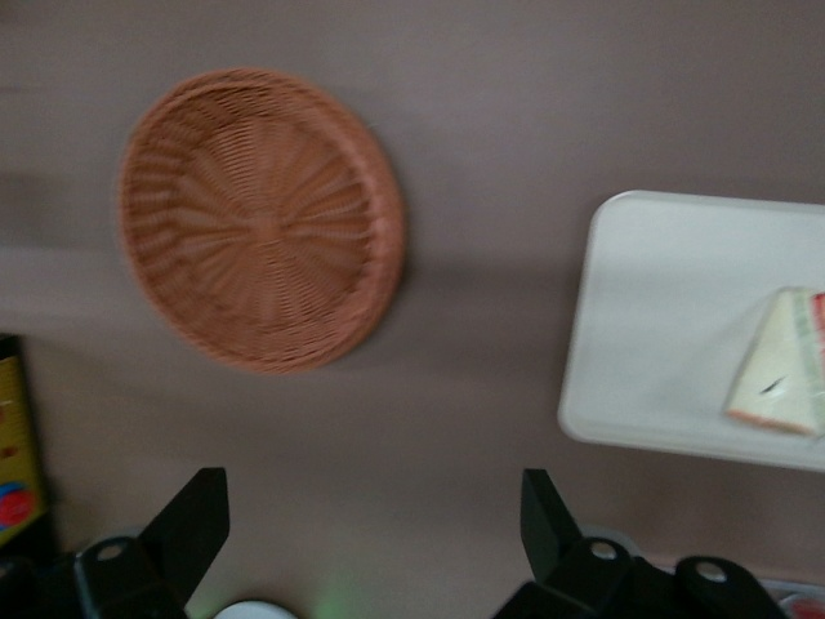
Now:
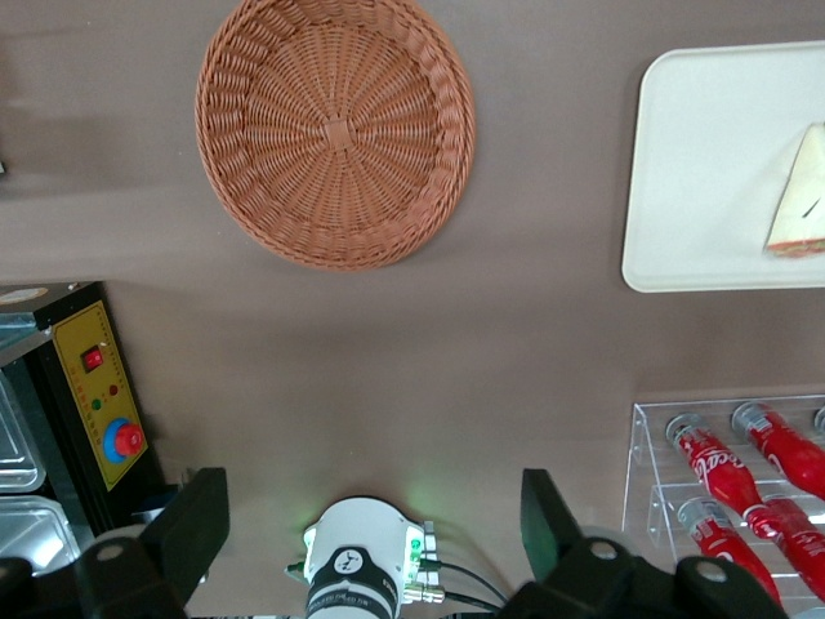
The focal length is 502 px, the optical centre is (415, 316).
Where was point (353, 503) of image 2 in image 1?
[255, 608]
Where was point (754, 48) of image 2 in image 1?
[720, 200]
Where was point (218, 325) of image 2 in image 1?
[132, 398]
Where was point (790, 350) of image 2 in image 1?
[749, 526]
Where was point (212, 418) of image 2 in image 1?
[116, 491]
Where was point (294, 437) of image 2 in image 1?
hidden
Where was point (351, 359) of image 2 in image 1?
[264, 455]
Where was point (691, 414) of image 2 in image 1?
hidden
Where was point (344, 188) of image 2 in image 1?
[270, 283]
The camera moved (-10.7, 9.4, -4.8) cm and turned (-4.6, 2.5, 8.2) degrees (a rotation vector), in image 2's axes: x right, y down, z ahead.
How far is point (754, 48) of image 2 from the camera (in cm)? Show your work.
Same point in image 1: (720, 200)
Lens distortion: small
With the camera's turn undone = (720, 200) rotated by (4.6, -2.5, -8.2) degrees = (676, 119)
Parallax in x = 676 - 754 = -78 px
Pixels from centre = 676 - 415 = 261 px
Depth = (focal length * move right - pixels from centre * move ahead) / parallax = (502 * (-10.7) - 261 * (-4.8)) / (-78) = (-5371.4 - (-1252.8)) / (-78) = -4118.6 / (-78) = 52.8 cm
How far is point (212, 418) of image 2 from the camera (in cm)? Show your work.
Same point in image 1: (116, 491)
Lens distortion: small
With the camera's turn undone = (116, 491) rotated by (4.6, -2.5, -8.2) degrees = (120, 493)
Parallax in x = 120 - 212 = -92 px
Pixels from centre = 120 - 415 = -295 px
Depth = (focal length * move right - pixels from centre * move ahead) / parallax = (502 * (-10.7) - (-295) * (-4.8)) / (-92) = (-5371.4 - 1416) / (-92) = -6787.4 / (-92) = 73.8 cm
